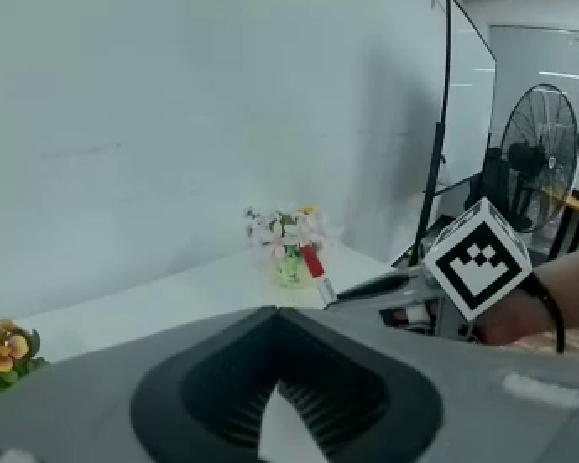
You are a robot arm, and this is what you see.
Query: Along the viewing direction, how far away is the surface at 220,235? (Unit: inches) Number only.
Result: 27
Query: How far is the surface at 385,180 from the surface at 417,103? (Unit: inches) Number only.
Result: 22
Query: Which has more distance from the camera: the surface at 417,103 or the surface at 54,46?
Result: surface at 417,103
